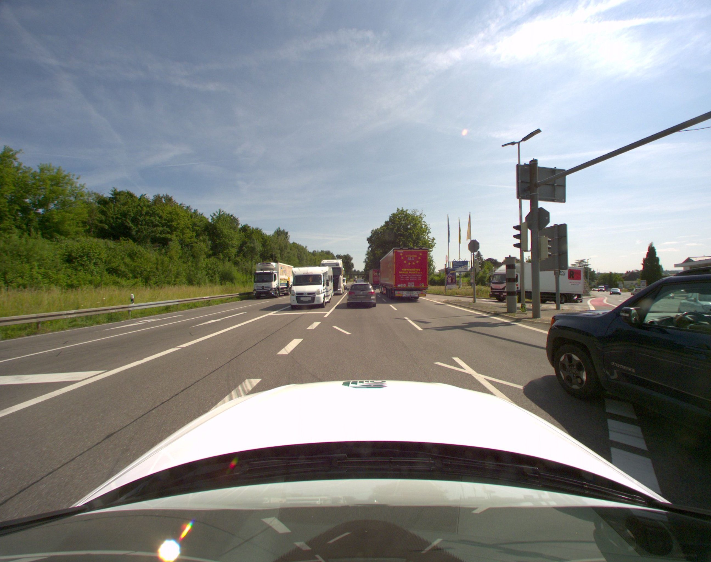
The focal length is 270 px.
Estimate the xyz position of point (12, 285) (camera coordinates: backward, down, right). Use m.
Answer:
(-21.49, 0.45, -28.13)

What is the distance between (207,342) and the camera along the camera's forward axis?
751 centimetres

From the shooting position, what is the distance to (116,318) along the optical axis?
45.2 feet

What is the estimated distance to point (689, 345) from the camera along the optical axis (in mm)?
2265

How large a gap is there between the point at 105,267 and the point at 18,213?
9938 millimetres

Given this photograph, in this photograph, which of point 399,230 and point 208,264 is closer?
point 208,264

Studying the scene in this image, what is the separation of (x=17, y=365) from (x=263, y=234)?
235 feet

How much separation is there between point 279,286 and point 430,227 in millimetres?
47414

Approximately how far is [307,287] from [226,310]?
249 inches

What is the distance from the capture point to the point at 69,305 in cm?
1464

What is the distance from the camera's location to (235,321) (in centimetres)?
1169

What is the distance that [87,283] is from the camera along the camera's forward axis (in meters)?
26.0

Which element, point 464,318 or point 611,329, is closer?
point 611,329

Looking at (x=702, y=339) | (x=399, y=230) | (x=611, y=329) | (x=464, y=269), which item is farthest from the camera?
(x=399, y=230)

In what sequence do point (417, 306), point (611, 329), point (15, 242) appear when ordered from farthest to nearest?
1. point (15, 242)
2. point (417, 306)
3. point (611, 329)

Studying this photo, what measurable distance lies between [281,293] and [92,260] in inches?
765

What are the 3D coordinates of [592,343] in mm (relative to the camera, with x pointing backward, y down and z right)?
(-3123, 746, 2719)

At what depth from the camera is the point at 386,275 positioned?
25419mm

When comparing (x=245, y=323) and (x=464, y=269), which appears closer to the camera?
(x=245, y=323)

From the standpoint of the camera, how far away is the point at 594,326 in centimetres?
321

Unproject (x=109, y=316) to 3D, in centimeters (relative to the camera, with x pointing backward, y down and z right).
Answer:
(-1347, 185, -1272)

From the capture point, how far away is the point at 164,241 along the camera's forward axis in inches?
1700

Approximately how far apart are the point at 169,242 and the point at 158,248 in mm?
3573
